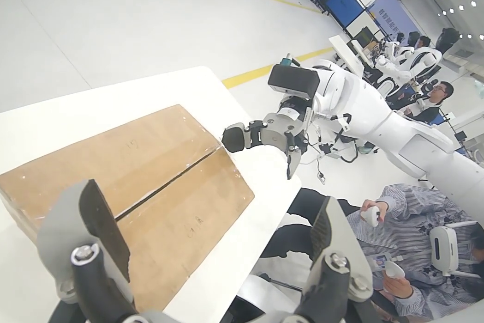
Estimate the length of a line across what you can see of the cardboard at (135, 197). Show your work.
True span ≈ 24.0 cm
Edge pixels: (71, 144), (206, 255)
Span in the image = √((206 - 71)² + (255 - 144)²) = 175 px
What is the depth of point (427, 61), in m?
2.177
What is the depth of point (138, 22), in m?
1.701
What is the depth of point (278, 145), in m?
0.397
